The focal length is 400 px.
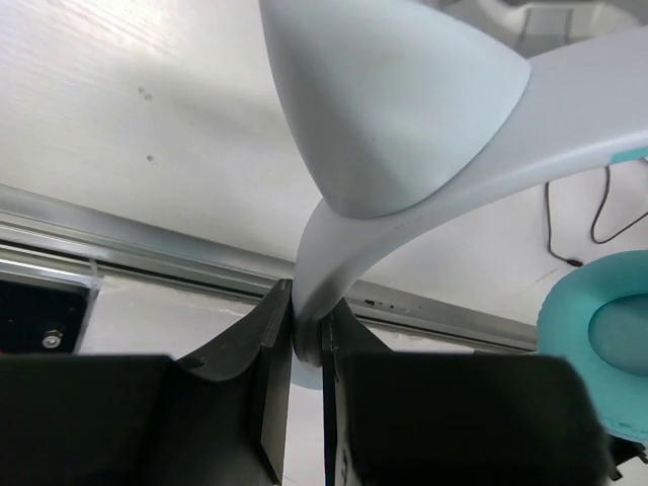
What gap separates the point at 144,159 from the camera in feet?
0.86

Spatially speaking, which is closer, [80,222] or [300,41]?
[300,41]

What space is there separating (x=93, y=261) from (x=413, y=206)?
0.881 ft

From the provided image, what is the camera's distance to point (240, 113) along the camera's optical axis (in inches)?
10.88

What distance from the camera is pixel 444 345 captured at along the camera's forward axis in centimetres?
45.0

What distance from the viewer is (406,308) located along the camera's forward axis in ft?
1.36

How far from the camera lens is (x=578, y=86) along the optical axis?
0.227 feet

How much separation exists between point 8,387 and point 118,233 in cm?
27.3

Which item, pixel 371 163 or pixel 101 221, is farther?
pixel 101 221

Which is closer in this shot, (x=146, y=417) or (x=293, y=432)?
(x=146, y=417)

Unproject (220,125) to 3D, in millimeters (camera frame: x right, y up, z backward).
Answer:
(-72, 84, -274)

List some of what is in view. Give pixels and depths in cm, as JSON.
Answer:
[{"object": "metal rail", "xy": [152, 248], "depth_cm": 29.1}, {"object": "headband", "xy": [567, 111], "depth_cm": 6.9}]

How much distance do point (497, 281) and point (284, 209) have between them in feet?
0.92

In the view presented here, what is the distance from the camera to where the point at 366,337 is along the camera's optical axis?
9.2 centimetres

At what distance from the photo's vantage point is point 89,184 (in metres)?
0.26

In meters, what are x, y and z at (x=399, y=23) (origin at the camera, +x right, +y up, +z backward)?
(0.013, 0.038, -0.068)

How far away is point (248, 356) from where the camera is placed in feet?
0.26

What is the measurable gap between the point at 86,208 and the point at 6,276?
66 millimetres
